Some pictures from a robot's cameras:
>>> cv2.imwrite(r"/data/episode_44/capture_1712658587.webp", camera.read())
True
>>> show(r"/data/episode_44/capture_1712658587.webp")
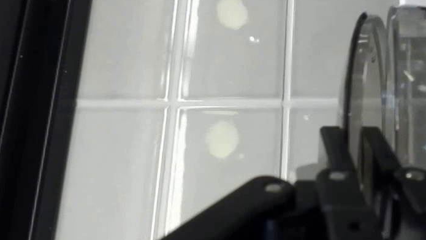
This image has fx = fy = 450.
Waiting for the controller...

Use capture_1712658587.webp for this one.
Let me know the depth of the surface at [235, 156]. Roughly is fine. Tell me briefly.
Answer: Somewhere near 0.39 m.
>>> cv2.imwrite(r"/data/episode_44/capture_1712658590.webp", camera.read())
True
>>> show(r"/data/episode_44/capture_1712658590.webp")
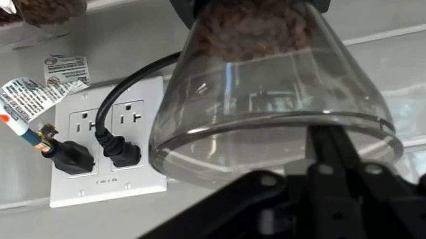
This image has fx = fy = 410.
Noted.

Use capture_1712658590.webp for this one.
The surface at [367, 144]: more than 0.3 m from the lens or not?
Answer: No.
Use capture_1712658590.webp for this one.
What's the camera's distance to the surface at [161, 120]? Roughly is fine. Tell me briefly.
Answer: 0.21 m, roughly.
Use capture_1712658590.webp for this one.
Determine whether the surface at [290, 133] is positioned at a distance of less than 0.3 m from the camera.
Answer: Yes.
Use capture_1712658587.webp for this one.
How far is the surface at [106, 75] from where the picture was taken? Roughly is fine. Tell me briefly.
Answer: Roughly 0.44 m from the viewpoint.
